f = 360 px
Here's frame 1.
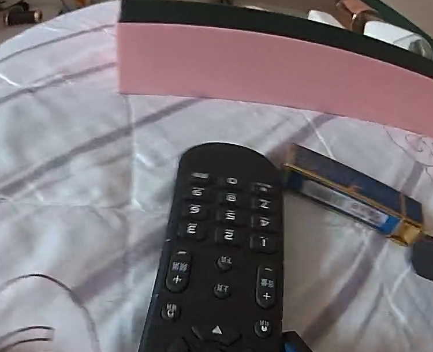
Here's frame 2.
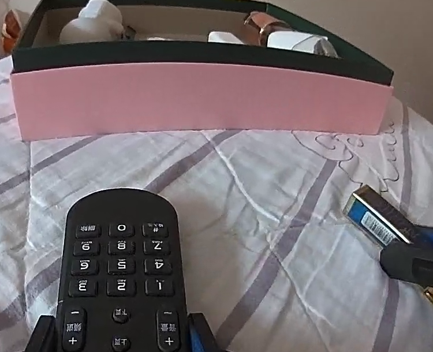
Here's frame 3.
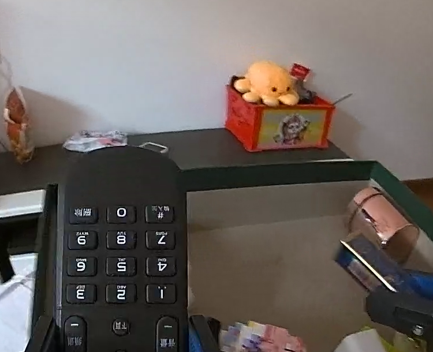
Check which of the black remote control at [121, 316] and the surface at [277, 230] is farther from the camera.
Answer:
surface at [277, 230]
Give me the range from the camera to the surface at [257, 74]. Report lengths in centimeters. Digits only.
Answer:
107.3
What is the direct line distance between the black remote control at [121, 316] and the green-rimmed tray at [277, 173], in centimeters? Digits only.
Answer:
19.4
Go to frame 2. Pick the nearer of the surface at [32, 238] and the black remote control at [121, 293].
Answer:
black remote control at [121, 293]
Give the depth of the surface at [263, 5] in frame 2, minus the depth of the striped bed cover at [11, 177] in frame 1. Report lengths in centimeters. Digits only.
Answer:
29.0
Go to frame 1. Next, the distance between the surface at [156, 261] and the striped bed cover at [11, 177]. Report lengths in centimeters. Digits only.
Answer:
7.5
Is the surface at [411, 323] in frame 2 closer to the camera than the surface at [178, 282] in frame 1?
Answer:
No
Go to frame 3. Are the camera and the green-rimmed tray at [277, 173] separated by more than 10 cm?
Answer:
Yes
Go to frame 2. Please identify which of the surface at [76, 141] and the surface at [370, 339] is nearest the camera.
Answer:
surface at [370, 339]
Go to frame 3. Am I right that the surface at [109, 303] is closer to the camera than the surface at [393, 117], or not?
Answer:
Yes
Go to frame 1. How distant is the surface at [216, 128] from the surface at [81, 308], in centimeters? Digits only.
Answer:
11.8
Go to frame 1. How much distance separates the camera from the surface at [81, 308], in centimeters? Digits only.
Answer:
10.1
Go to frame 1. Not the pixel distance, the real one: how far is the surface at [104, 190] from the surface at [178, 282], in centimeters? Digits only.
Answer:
5.7
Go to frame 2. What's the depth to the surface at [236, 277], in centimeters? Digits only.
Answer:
13.8
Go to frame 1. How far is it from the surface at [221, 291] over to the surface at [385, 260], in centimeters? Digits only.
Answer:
8.6
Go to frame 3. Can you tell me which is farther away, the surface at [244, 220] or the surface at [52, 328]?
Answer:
surface at [244, 220]
